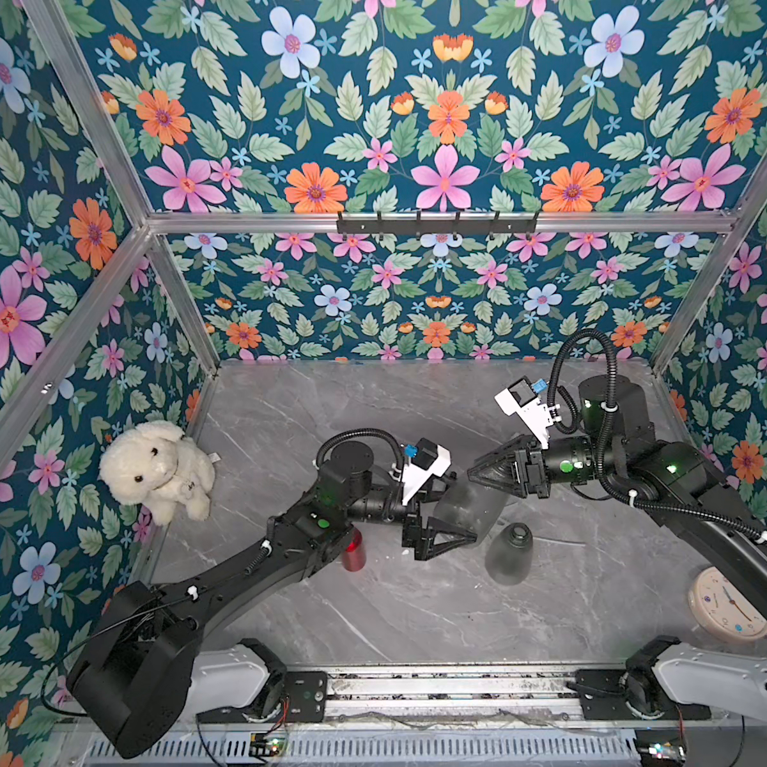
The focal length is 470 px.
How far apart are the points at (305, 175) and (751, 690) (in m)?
1.011
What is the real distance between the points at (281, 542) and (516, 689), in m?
0.488
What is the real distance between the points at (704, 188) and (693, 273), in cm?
19.9
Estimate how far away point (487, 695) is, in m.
0.765
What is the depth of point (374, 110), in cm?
80.1
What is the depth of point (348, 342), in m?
1.213
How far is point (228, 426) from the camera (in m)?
1.103
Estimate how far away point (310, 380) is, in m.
1.187
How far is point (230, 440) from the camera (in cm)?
108.2
